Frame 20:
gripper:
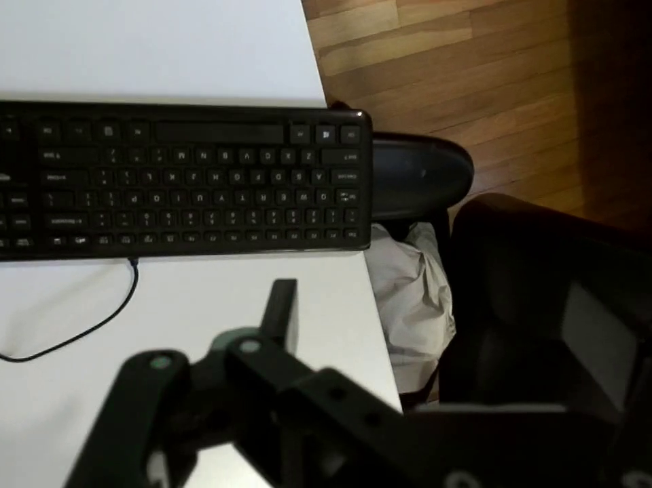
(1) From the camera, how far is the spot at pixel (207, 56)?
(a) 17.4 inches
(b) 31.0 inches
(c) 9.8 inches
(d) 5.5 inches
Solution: (a)
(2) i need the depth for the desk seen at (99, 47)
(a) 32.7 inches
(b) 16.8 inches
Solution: (b)
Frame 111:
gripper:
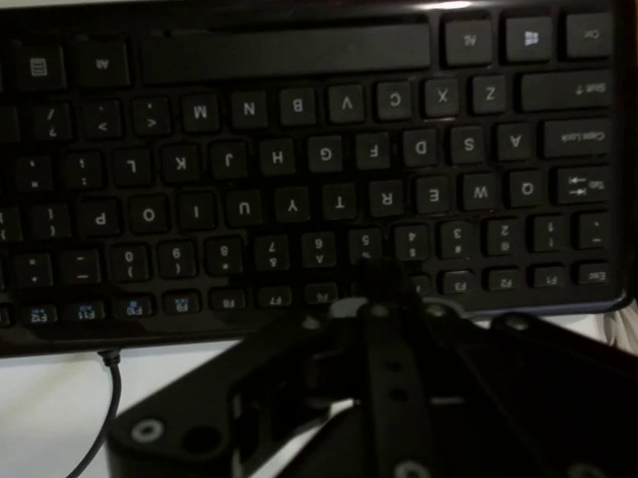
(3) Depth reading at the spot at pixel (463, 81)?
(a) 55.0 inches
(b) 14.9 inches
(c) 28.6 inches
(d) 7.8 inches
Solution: (d)
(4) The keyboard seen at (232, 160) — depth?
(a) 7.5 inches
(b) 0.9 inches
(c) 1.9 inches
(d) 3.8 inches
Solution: (a)
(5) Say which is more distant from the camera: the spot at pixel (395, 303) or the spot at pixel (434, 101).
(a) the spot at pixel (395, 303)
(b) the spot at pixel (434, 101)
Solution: (b)
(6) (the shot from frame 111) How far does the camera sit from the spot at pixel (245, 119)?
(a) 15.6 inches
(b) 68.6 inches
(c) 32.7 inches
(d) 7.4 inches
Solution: (d)
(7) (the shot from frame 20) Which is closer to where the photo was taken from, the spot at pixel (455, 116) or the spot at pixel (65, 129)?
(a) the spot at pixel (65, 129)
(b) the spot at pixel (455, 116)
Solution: (a)
